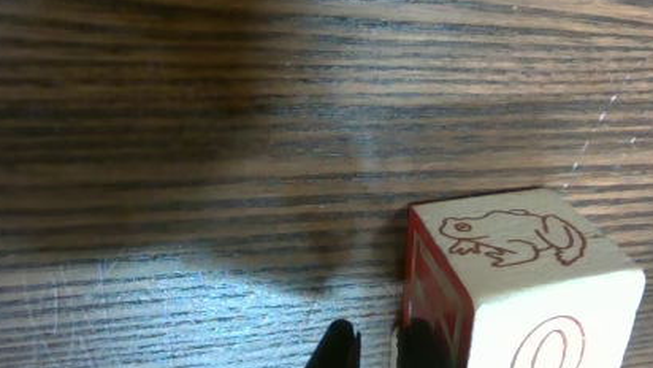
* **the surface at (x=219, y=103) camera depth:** 3.3 inches
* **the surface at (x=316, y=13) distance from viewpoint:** 3.2 inches
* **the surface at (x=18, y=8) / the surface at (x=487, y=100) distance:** 3.0 inches
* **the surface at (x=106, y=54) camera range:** 3.1 inches
